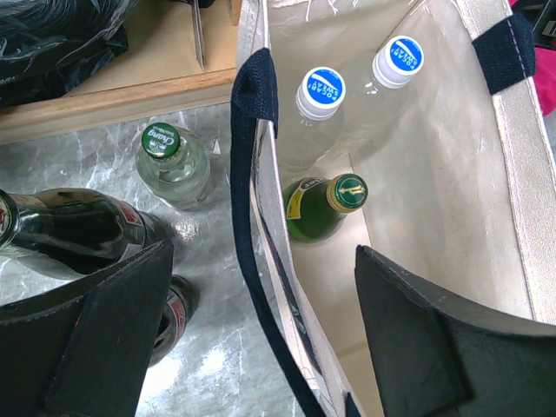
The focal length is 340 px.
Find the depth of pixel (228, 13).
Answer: 43.6 cm
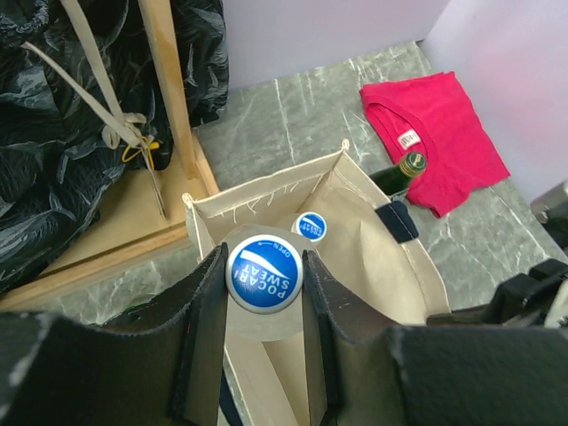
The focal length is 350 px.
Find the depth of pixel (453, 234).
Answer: 58.5 cm
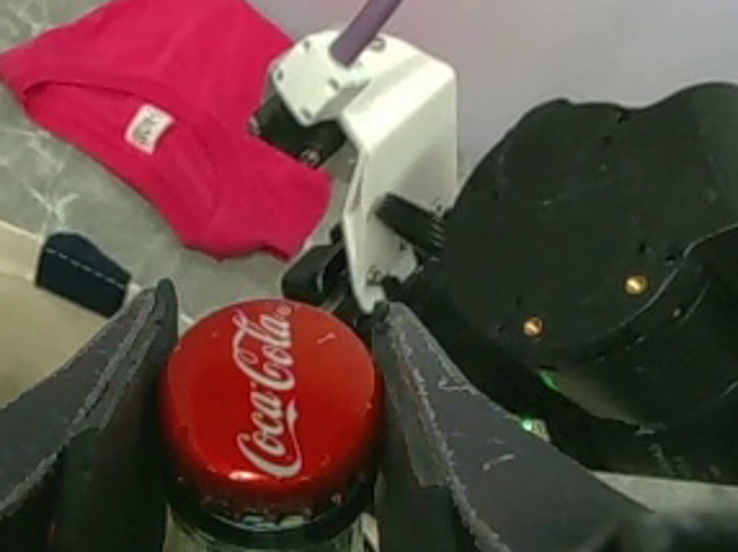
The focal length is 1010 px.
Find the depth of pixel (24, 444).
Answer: 8.6 cm
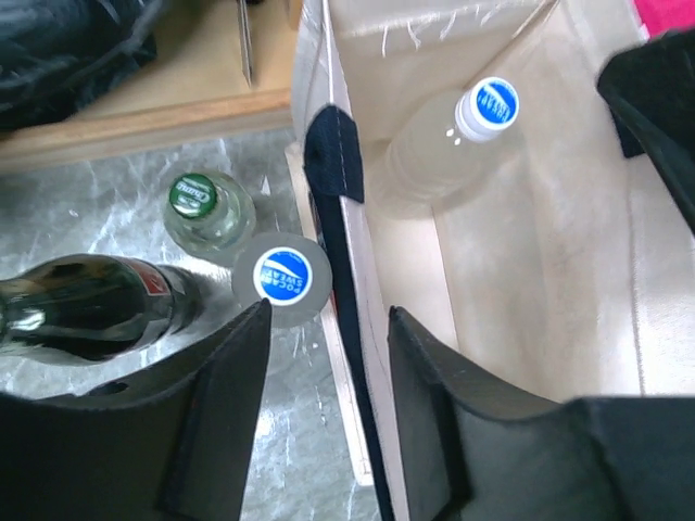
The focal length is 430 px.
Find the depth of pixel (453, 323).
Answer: 43.9 cm
